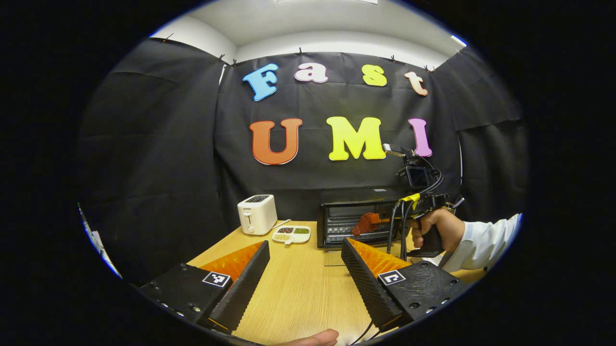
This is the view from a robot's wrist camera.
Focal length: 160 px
Prompt: Compare the depth of the surface at (426,226) and the surface at (402,112); which is closer to the camera?
Response: the surface at (426,226)

Prompt: Distance of the surface at (426,226) relative to the surface at (203,86)?
Response: 116 cm

Prompt: does the surface at (341,198) sit closer to the lens than the surface at (238,132) does
Response: yes

